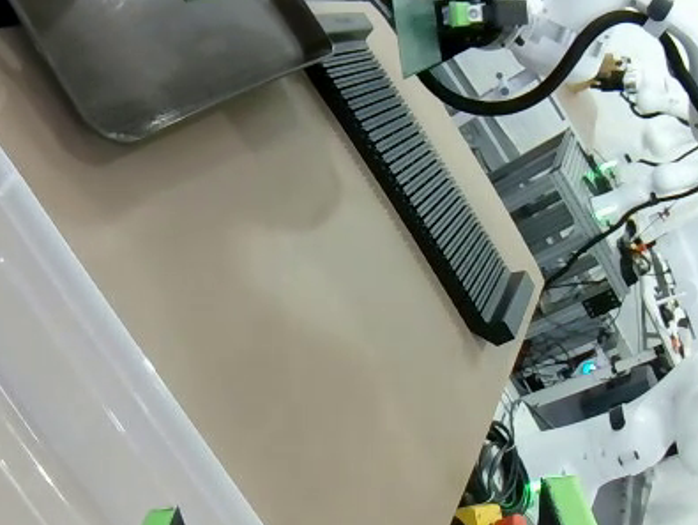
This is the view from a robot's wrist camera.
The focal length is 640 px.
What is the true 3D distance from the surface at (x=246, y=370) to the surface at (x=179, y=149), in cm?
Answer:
Around 21 centimeters.
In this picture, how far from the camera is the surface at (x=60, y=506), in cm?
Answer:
Around 32 centimeters.
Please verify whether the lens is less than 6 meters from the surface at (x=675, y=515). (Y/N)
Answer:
Y.
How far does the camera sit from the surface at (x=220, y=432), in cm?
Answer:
Around 44 centimeters.
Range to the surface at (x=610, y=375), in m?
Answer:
Around 2.84 meters.
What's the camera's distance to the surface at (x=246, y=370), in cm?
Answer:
Around 49 centimeters.
